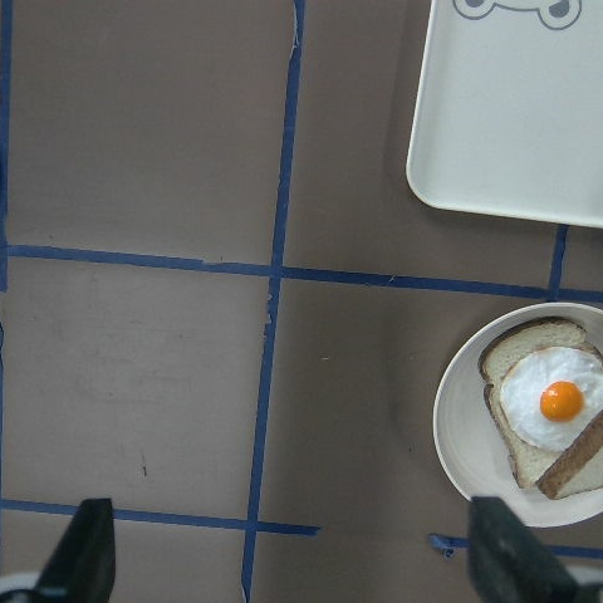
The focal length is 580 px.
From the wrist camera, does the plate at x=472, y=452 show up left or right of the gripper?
right
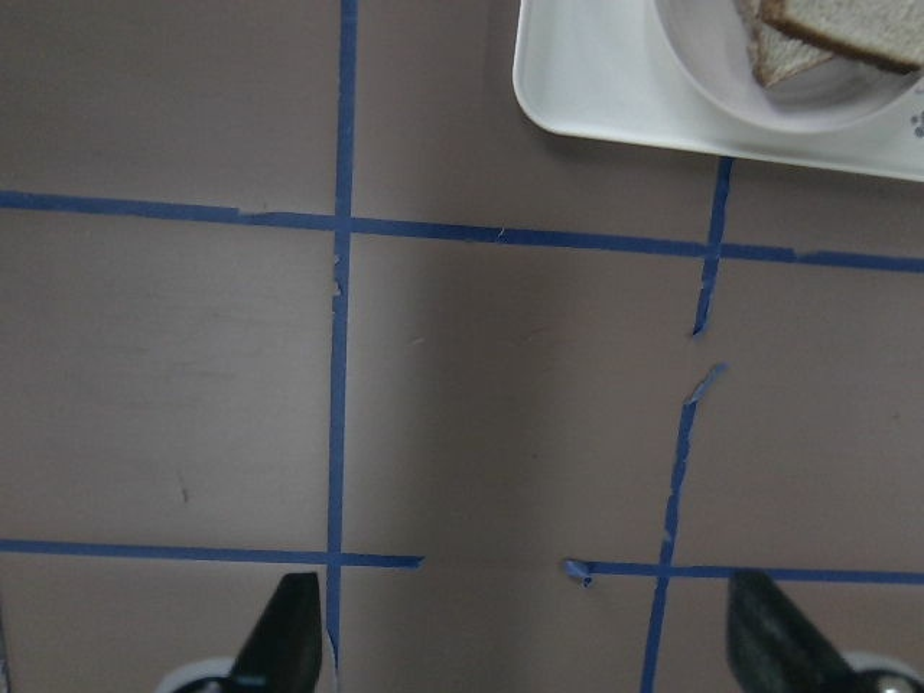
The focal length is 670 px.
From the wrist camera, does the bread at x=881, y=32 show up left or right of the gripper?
right
